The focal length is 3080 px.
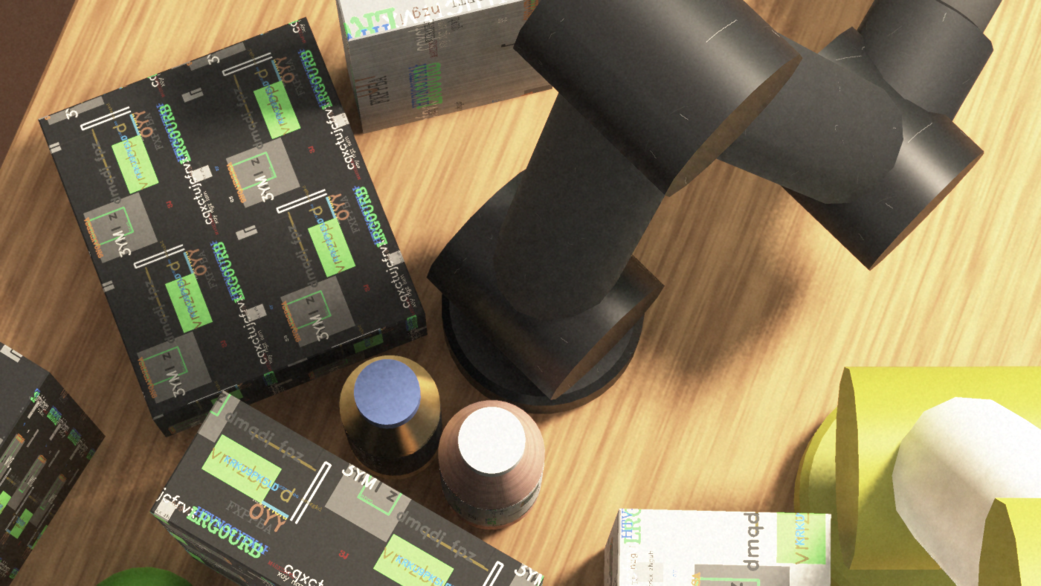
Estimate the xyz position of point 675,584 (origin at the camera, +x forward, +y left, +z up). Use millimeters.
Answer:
(1346, -68, -127)

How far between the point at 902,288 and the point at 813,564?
0.235 m

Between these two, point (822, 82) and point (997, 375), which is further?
point (997, 375)

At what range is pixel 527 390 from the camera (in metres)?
1.493

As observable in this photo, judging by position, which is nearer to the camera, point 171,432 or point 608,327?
point 608,327

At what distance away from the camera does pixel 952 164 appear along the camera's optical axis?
53.76 inches

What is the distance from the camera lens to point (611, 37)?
1.155 meters

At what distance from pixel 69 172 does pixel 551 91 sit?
248 mm

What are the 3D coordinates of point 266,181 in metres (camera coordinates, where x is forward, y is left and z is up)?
(1.483, 0.122, 0.054)

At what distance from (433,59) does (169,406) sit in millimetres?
207

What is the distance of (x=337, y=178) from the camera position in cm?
148.4

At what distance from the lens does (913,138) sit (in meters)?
1.365

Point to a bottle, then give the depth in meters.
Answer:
(491,464), 1.378 meters

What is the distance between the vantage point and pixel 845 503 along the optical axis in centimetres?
138.7

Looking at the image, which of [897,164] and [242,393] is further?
[242,393]

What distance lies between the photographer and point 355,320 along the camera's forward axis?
1471mm

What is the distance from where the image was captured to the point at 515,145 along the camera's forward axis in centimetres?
155.2

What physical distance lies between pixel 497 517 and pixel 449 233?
0.524 feet
